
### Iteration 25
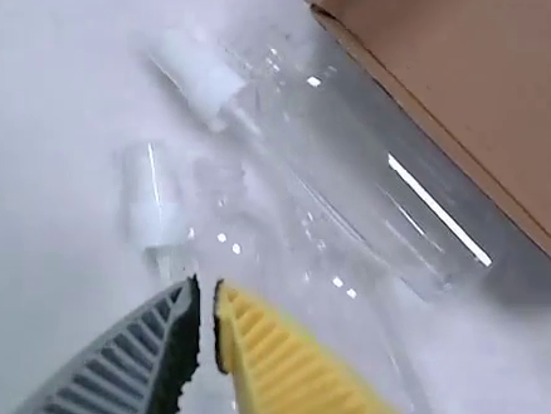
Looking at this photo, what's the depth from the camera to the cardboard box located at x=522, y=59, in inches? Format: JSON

{"answer_in": 8.5}

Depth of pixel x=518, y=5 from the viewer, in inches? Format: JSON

{"answer_in": 8.3}

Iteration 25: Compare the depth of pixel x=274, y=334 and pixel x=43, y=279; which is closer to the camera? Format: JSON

{"answer": "pixel x=274, y=334"}


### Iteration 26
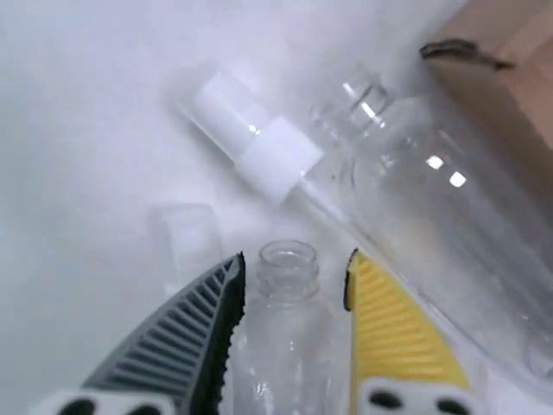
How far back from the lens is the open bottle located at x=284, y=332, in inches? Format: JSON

{"answer_in": 5.7}

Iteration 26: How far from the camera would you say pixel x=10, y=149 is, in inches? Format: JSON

{"answer_in": 5.3}

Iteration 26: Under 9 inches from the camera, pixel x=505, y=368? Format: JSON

{"answer": true}


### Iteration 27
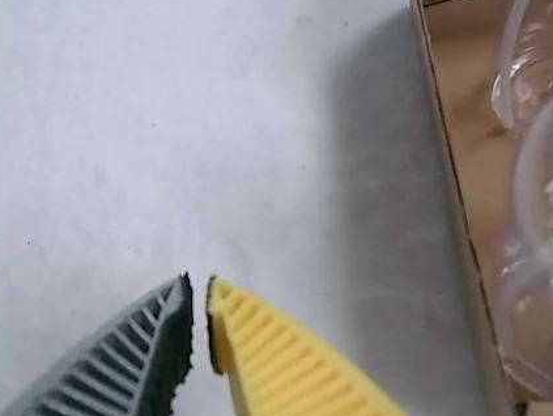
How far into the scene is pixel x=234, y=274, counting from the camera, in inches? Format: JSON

{"answer_in": 7.6}

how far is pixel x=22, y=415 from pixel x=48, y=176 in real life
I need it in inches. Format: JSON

{"answer_in": 6.0}


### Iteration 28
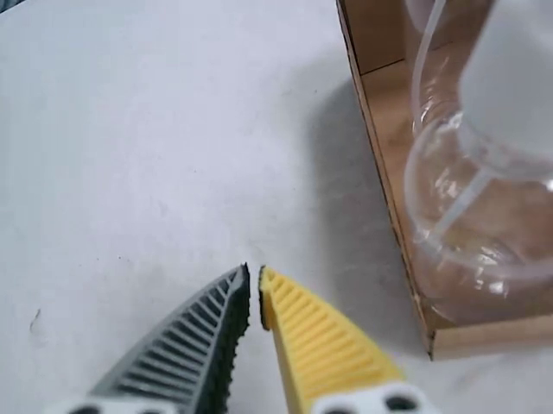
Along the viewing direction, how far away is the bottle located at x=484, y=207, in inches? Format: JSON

{"answer_in": 6.5}

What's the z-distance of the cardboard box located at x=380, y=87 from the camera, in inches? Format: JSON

{"answer_in": 8.2}

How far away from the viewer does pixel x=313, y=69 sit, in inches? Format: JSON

{"answer_in": 9.1}

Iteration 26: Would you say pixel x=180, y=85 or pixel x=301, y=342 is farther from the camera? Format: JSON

{"answer": "pixel x=301, y=342"}

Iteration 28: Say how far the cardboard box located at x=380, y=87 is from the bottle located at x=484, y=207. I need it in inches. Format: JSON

{"answer_in": 3.3}

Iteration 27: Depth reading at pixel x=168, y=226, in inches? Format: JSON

{"answer_in": 8.1}

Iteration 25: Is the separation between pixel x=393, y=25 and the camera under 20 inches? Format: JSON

{"answer": true}

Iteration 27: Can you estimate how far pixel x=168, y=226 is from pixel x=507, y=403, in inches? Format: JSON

{"answer_in": 4.9}

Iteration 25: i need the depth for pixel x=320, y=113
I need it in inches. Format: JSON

{"answer_in": 9.0}

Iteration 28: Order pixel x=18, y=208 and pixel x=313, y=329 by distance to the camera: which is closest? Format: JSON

{"answer": "pixel x=313, y=329"}

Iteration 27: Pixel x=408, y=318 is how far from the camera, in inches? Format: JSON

{"answer_in": 6.9}

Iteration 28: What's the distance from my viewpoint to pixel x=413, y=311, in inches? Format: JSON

{"answer_in": 6.3}

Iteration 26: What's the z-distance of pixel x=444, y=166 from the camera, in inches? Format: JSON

{"answer_in": 5.1}

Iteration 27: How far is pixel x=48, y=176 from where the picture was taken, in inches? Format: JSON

{"answer_in": 8.8}

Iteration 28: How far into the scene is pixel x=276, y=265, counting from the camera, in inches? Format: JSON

{"answer_in": 7.4}

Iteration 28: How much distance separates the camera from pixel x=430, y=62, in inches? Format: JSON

{"answer_in": 7.9}

